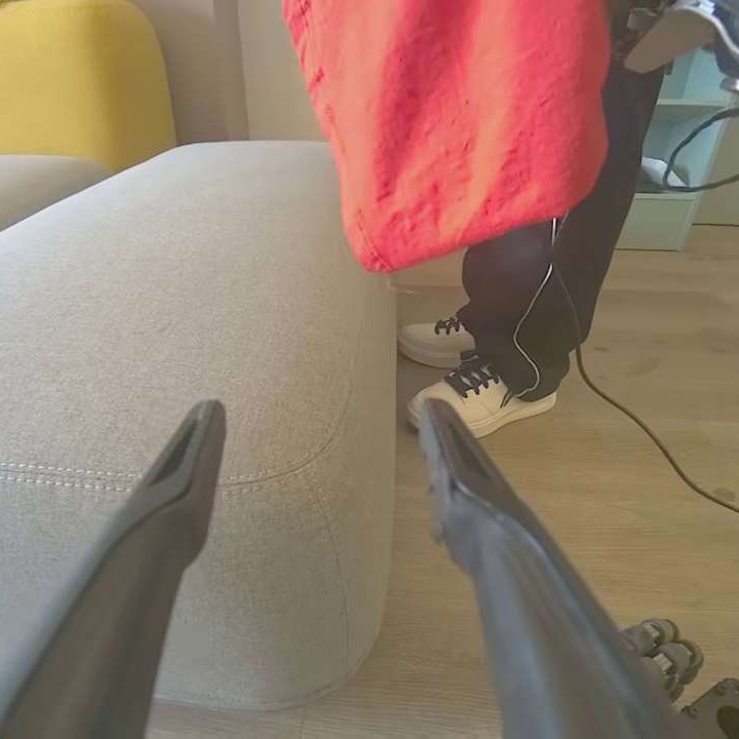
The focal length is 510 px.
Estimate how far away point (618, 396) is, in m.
0.965
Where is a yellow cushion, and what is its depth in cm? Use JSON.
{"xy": [32, 78], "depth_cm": 106.6}
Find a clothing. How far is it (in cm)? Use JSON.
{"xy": [456, 83], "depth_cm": 22.4}
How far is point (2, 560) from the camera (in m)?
0.336
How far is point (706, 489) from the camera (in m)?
0.767
